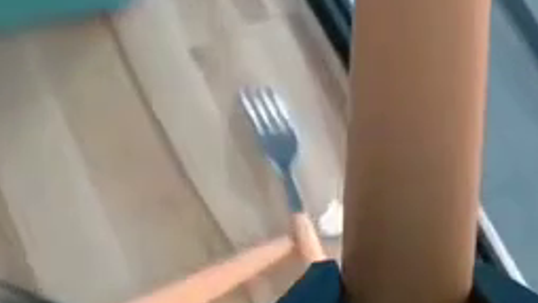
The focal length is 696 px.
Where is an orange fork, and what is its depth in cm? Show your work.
Position in the image: (418, 81)
Edge pixels: (347, 122), (485, 131)
Apparent size = √((485 − 347)² + (131 − 122)²) = 138 px
True size ≈ 1.9 cm
Depth = focal length × true size ÷ apparent size = 696 × 1.9 ÷ 138 = 9.6 cm
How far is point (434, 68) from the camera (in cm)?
9.4
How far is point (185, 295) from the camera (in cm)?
36.5
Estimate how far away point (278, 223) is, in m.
0.412
